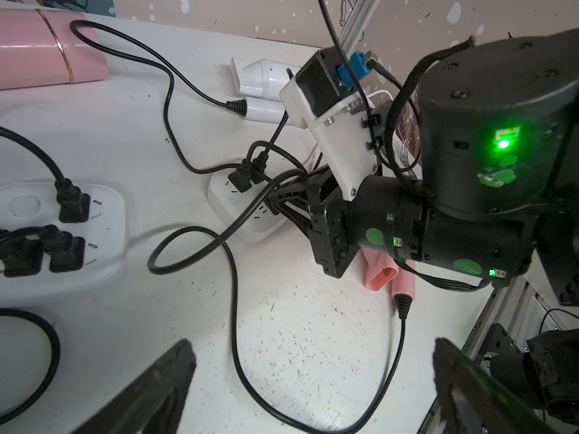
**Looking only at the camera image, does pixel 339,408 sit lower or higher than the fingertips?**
Lower

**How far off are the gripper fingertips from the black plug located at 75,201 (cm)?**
23 centimetres

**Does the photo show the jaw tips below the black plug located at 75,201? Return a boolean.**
True

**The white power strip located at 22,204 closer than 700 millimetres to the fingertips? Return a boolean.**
True

